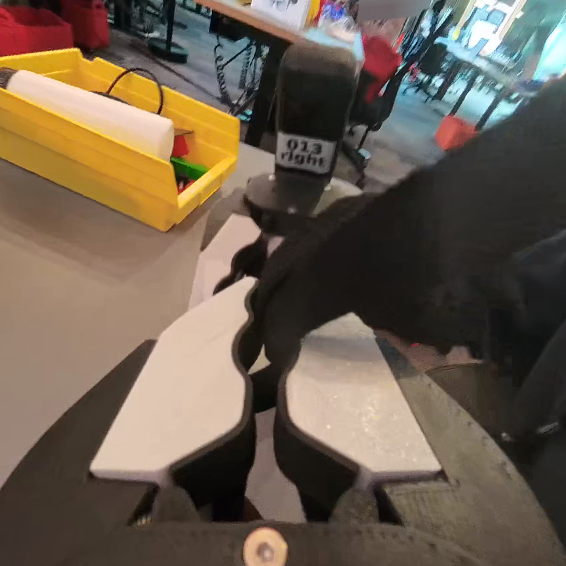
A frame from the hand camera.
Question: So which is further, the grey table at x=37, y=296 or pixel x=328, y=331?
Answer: I think the grey table at x=37, y=296.

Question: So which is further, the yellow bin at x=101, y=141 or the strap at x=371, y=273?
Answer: I think the yellow bin.

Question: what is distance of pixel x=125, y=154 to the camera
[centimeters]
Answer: The depth is 40.5 centimeters.

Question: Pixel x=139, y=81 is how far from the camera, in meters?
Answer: Maybe 0.565 meters.

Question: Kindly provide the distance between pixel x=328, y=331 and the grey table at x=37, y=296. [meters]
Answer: They're about 0.351 meters apart.

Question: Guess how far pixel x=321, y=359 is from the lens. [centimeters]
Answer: Roughly 8.7 centimeters from the viewpoint.

